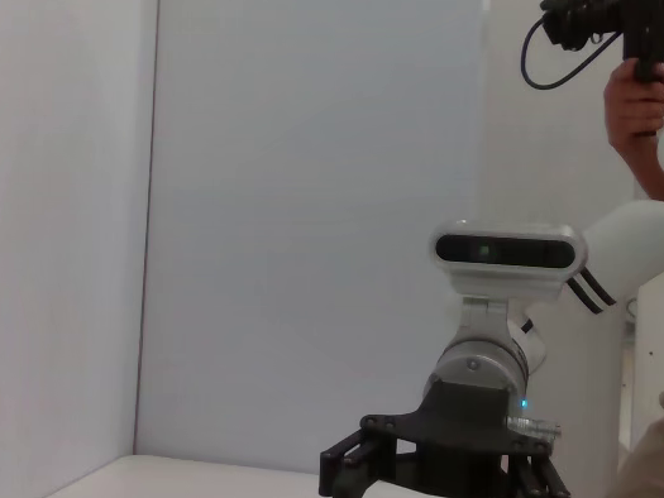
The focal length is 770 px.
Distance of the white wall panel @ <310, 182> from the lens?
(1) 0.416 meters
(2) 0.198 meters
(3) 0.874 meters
3
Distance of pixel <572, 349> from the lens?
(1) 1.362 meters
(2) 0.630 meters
1
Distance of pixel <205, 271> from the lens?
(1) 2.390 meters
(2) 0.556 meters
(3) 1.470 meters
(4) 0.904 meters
4
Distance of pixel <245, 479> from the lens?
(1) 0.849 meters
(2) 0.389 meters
1
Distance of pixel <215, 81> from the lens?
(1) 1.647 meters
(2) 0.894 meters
2
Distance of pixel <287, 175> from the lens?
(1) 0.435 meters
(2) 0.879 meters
2
